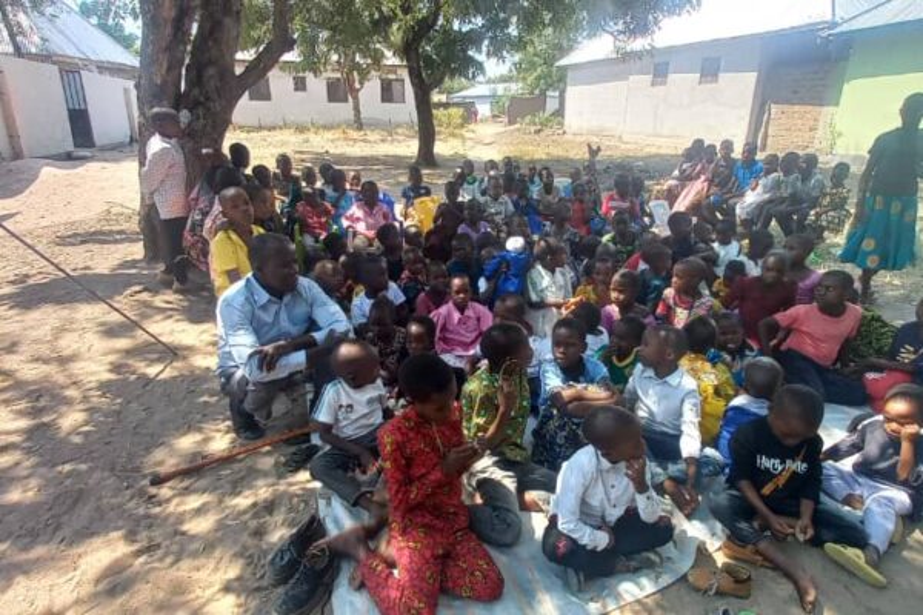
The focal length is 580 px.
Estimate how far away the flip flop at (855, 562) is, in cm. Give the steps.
Endpoints: (825, 544), (886, 585)
Actual size ≈ 29.7 cm
Apparent size = √((886 - 825)² + (585 - 544)²) = 73 px
Depth = focal length × actual size / apparent size = 580 × 29.7 / 73 = 236.0 cm
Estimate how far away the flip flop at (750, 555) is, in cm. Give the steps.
Endpoints: (720, 548), (773, 565)
Actual size ≈ 23.5 cm
Apparent size = √((773 - 720)² + (565 - 548)²) = 56 px
Depth = focal length × actual size / apparent size = 580 × 23.5 / 56 = 243.4 cm
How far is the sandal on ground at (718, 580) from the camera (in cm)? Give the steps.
Endpoints: (686, 575), (751, 581)
Actual size ≈ 25.2 cm
Apparent size = √((751 - 686)² + (581 - 575)²) = 65 px
Depth = focal length × actual size / apparent size = 580 × 25.2 / 65 = 224.9 cm
